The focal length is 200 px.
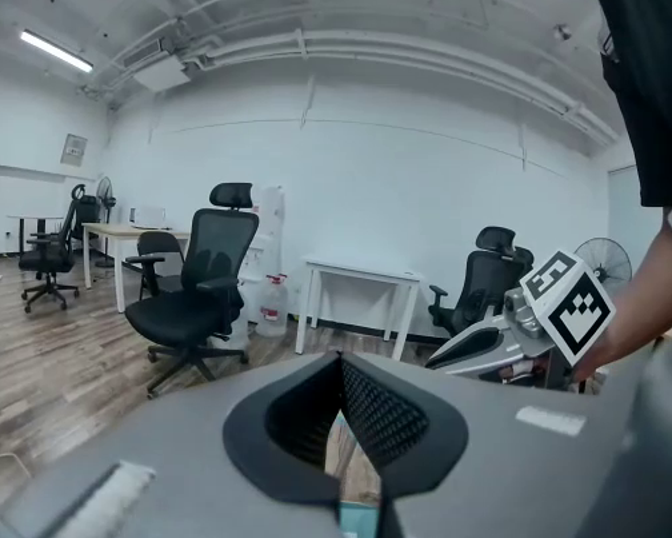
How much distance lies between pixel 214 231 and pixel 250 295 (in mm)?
809

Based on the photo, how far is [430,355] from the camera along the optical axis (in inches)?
67.04

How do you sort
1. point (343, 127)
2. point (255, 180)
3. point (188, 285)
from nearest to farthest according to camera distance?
point (188, 285) → point (343, 127) → point (255, 180)

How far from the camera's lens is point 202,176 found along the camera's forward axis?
2.006m

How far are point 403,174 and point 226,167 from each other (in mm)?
1919

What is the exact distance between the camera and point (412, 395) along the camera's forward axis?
0.223ft

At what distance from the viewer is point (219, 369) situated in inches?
44.79

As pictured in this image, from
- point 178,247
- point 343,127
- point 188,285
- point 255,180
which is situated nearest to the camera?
point 188,285

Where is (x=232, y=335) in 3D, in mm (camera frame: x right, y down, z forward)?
(-742, 486, 1331)

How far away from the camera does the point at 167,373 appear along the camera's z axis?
822 millimetres

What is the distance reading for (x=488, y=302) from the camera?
1242 millimetres

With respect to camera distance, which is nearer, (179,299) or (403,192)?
(179,299)

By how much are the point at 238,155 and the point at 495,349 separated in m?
2.539

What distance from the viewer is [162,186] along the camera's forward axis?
6.859 feet

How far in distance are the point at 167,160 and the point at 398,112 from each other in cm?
295.0

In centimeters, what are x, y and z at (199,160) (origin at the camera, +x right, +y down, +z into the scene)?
(-167.0, -129.9, 198.4)

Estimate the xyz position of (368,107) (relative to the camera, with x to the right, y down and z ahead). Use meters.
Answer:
(0.335, -1.650, 1.697)

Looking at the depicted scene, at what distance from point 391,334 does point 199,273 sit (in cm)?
175.7

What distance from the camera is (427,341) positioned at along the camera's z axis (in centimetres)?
192.5

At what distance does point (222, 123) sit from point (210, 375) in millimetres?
2605

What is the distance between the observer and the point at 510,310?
0.590 feet

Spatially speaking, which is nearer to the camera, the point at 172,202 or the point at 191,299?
the point at 191,299

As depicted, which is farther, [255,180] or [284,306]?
[255,180]
